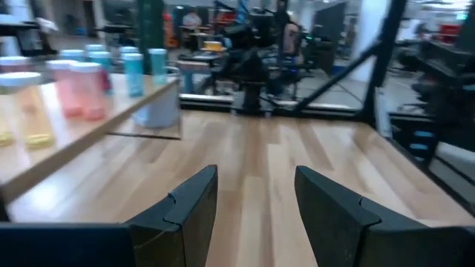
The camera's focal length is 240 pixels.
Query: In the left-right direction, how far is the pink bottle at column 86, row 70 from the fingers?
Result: 6.8 in left or so.
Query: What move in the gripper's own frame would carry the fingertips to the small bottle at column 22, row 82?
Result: The small bottle at column 22, row 82 is 7.1 in left, 1.2 in up and 3.7 in forward.
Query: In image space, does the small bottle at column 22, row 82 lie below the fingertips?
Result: No.
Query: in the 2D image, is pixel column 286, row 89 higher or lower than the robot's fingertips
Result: In the 2D image, pixel column 286, row 89 appears higher than the robot's fingertips.
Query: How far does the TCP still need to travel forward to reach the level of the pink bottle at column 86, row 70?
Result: About 6.4 in along the axis.
